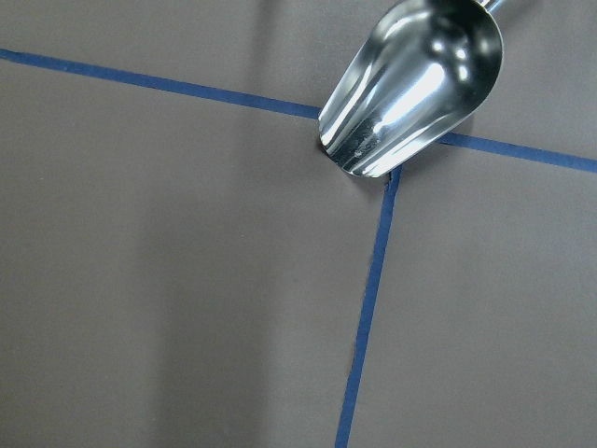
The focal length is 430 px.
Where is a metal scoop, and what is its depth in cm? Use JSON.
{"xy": [425, 67], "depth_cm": 33.4}
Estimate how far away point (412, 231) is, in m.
0.357
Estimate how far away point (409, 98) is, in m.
0.336
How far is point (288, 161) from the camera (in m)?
0.360
